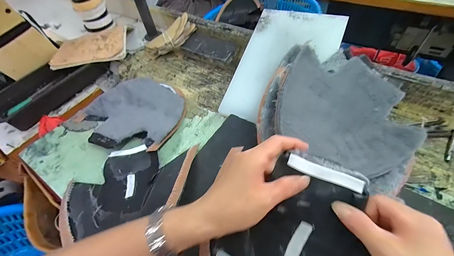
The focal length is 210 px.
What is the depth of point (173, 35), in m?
0.60
